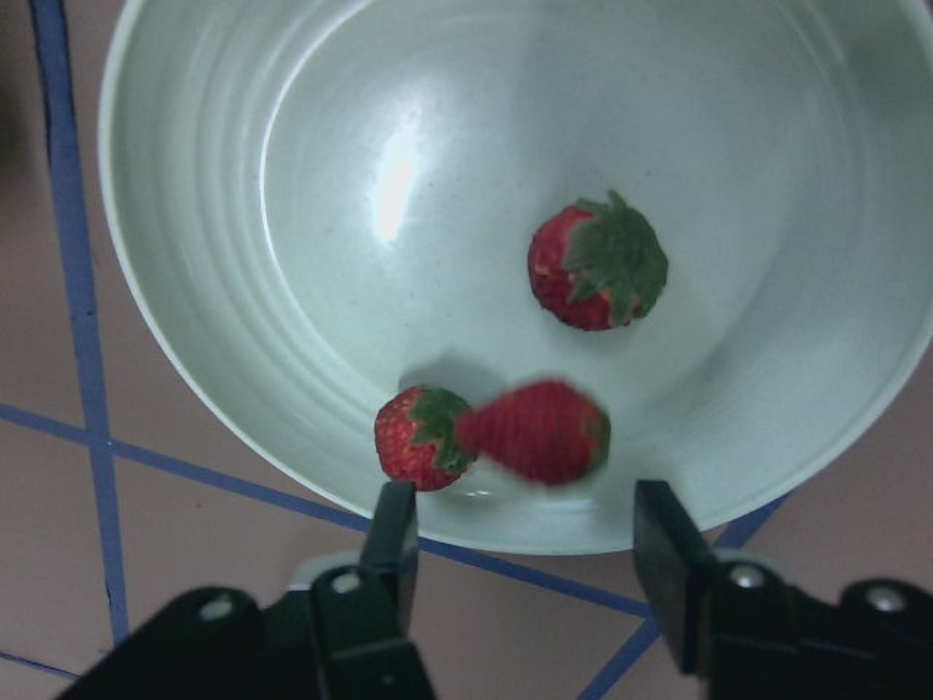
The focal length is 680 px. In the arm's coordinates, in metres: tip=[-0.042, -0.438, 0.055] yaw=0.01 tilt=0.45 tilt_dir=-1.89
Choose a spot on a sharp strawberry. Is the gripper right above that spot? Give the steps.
Sharp strawberry: pixel (420, 435)
Going straight down, the gripper lands at: (539, 423)
Error right in the image ≈ -0.033 m
Error up in the image ≈ -0.011 m
Image right, in the arm's axes = (cos(yaw), sin(yaw)) = (cos(0.01), sin(0.01)) = (1.000, 0.010)
Image up, in the arm's axes = (-sin(yaw), cos(yaw)) = (-0.010, 1.000)
Move = error right · image right + error up · image up = -0.033 · (1.000, 0.010) + (-0.011) · (-0.010, 1.000) = (-0.033, -0.011) m
Goal = tip + move = (-0.042, -0.438) + (-0.033, -0.011) = (-0.075, -0.449) m
Distance to move = √((-0.033)² + (-0.011)²) = 0.035 m
Lined up (within 0.02 m)? 0.035 ≥ 0.02, so no
